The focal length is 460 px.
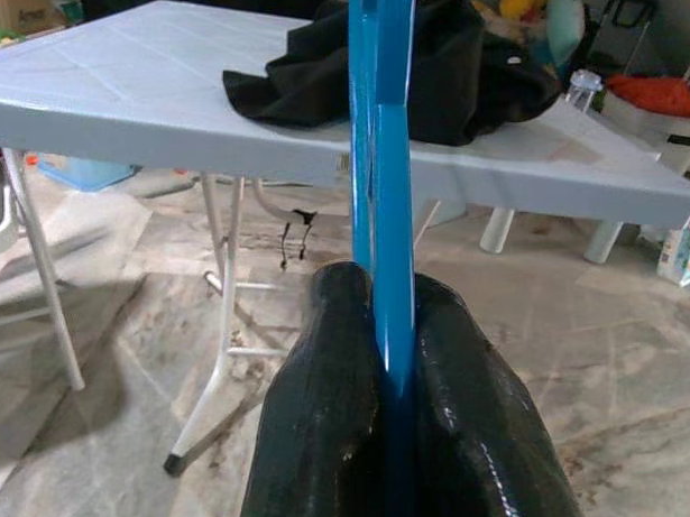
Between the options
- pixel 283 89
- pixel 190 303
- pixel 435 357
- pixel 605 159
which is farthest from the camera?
pixel 190 303

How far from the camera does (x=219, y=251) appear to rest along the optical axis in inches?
36.43

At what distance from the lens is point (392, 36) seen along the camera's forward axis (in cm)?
8.5

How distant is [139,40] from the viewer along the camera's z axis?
2.033 ft

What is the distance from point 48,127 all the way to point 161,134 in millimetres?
91

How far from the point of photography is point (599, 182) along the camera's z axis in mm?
450

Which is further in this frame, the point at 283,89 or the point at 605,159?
the point at 605,159

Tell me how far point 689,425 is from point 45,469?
1428 millimetres

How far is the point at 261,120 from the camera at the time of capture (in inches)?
16.46

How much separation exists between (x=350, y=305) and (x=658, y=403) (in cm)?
139.8

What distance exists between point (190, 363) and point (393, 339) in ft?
3.596

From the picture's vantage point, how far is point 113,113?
1.282 feet

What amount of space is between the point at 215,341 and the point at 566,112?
902 mm

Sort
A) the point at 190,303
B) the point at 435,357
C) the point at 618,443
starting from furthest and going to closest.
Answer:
the point at 190,303 → the point at 618,443 → the point at 435,357

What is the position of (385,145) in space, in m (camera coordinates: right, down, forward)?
(0.008, -0.022, 0.088)

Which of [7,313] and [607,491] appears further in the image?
[7,313]

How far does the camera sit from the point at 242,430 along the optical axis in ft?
3.145

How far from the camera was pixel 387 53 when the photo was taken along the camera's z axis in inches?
3.40

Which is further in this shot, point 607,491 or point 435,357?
point 607,491

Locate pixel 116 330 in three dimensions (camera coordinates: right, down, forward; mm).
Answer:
(-558, 175, 1124)

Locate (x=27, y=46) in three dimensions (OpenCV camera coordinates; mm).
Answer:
(-357, -239, 522)

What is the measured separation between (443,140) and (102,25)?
1.814 ft

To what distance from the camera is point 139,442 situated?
0.910 meters
